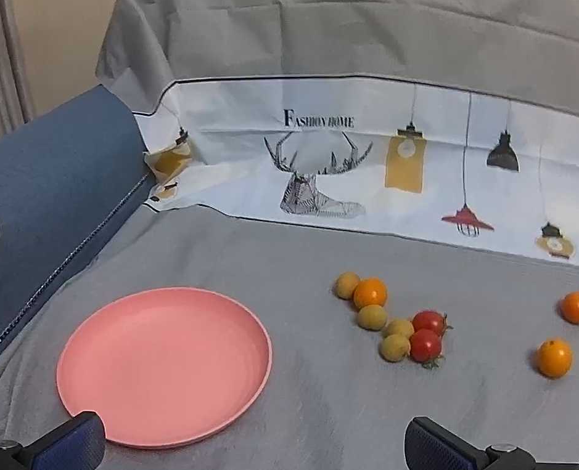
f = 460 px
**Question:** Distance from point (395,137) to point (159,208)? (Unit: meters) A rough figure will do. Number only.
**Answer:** 0.39

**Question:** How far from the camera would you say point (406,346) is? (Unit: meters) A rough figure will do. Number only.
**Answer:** 0.42

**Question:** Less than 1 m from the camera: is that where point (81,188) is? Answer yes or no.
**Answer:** yes

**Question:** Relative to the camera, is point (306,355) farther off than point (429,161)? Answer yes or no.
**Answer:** no

